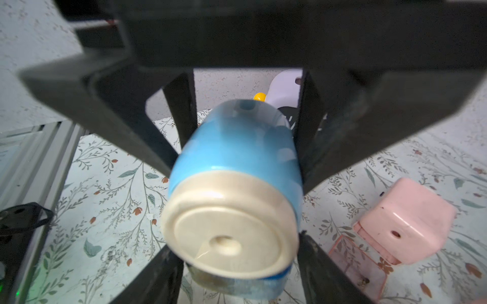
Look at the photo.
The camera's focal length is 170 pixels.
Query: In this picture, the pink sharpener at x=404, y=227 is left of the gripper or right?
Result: right
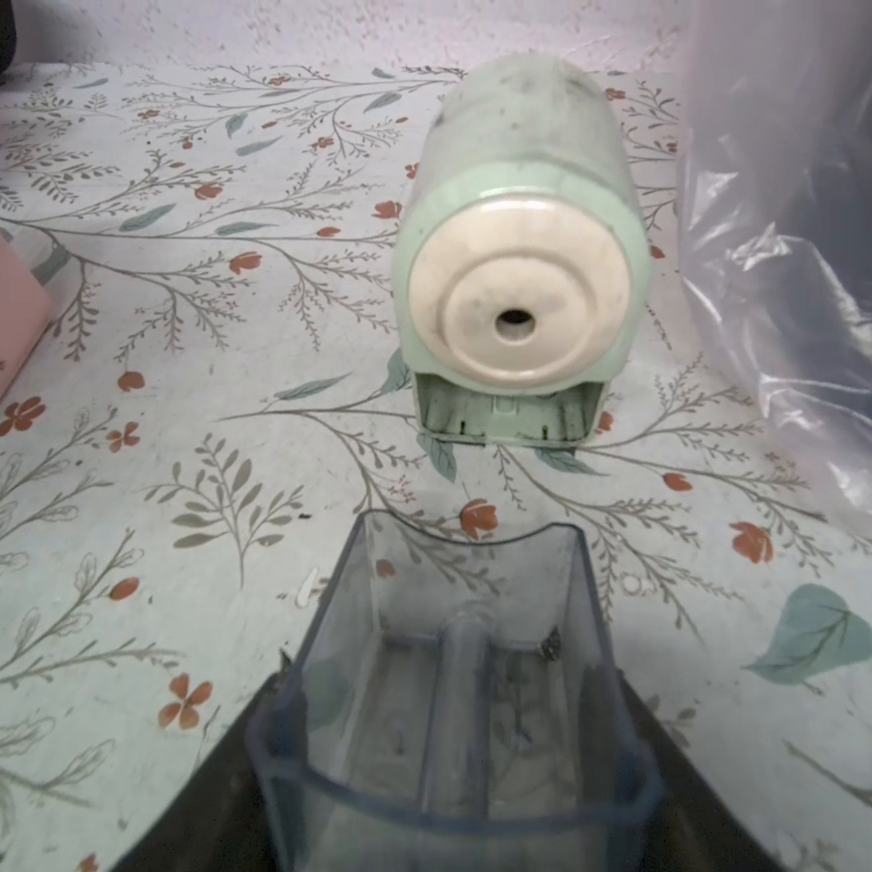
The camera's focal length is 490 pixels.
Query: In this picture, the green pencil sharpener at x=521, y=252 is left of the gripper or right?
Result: right
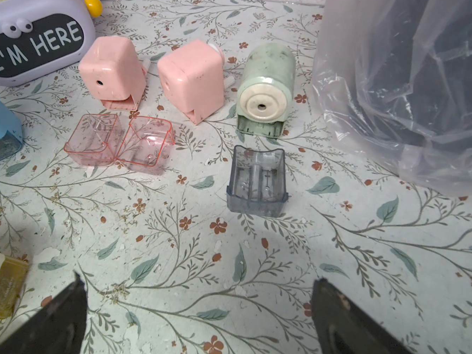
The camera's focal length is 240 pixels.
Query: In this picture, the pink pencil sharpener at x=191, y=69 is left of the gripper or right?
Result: left
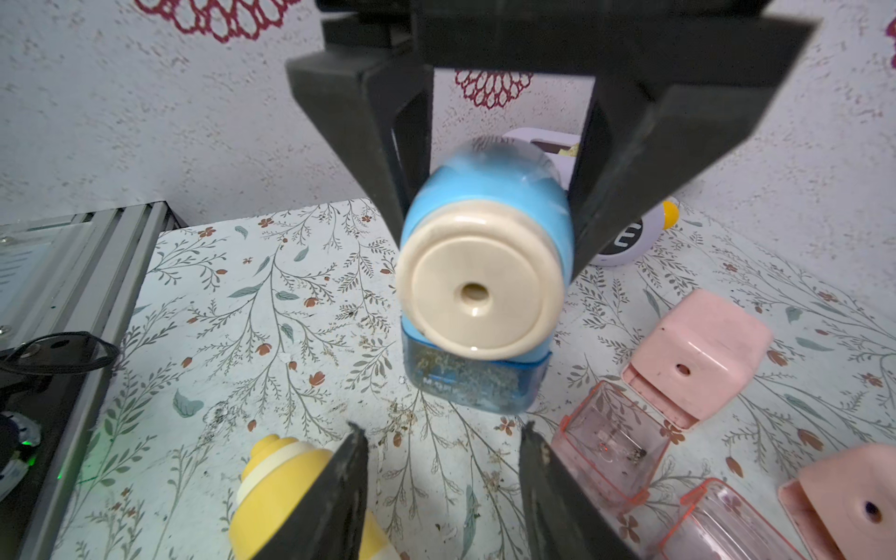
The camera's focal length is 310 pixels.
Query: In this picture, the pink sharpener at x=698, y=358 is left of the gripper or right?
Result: right
